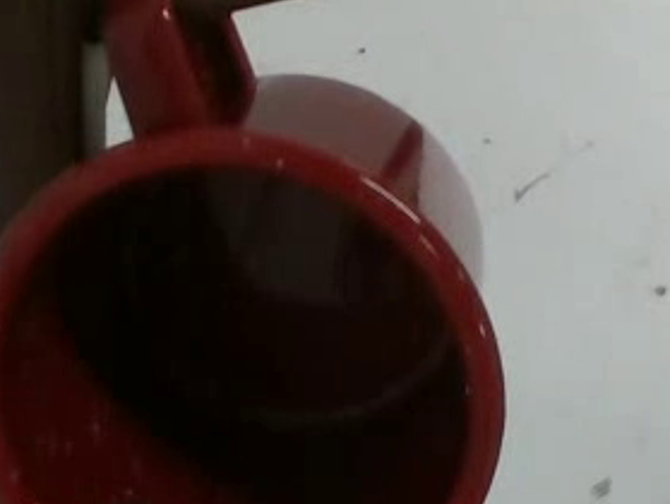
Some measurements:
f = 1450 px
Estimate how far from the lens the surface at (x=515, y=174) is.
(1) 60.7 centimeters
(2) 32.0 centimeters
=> 1
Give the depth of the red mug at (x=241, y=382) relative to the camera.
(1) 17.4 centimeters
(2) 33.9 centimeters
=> 2
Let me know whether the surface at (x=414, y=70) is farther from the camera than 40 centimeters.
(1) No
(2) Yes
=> 2
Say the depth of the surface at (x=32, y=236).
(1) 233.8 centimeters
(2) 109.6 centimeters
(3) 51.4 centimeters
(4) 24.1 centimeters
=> 4
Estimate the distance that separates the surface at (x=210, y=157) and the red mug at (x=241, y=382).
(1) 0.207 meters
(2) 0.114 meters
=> 2
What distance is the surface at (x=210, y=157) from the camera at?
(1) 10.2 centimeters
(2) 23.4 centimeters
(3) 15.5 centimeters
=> 2
